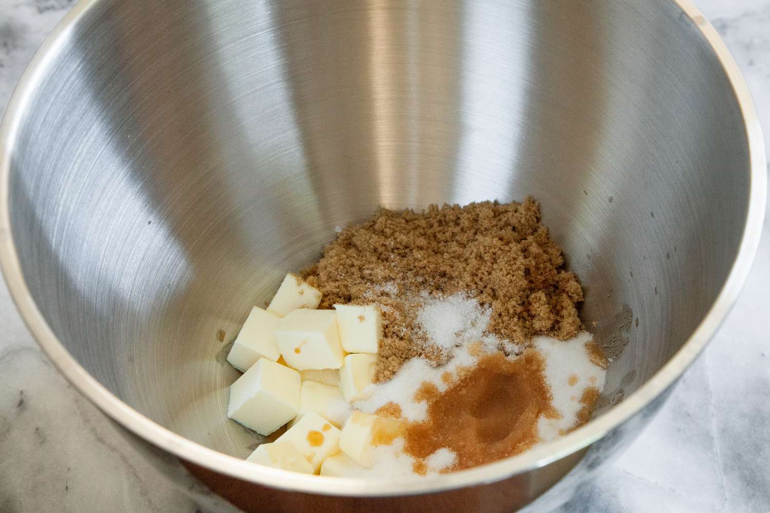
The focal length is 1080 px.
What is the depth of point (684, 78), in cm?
30.1
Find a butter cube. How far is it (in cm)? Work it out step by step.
Position in the image: (265, 397)
Endpoints: (236, 421), (295, 371)
Span in the image = √((295 − 236)² + (421 − 371)²) = 77 px
True span ≈ 2.4 cm
Depth = focal length × true span ÷ span in the image = 1080 × 2.4 ÷ 77 = 33.7 cm
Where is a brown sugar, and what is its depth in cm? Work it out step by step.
Position in the image: (450, 267)
Endpoints: (305, 271), (575, 278)
Span in the image = √((575 − 305)² + (278 − 271)²) = 270 px
True span ≈ 8.8 cm
Depth = focal length × true span ÷ span in the image = 1080 × 8.8 ÷ 270 = 35.2 cm
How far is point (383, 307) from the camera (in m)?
0.34
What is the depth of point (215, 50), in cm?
33.4
